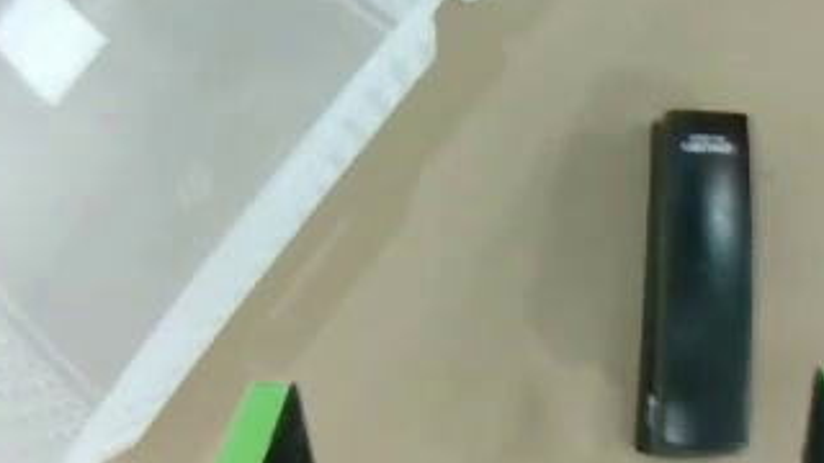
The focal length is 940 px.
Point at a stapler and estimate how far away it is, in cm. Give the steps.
Position in the image: (696, 315)
Opposite edges: (691, 457), (708, 111)
Size in the image = √((708 − 691)² + (457 − 111)²) = 346 px
Real size ≈ 11.1 cm
Depth = focal length × real size / size in the image = 940 × 11.1 / 346 = 30.2 cm
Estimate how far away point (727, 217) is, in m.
0.288
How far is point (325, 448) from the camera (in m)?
0.320
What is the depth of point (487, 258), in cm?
33.1
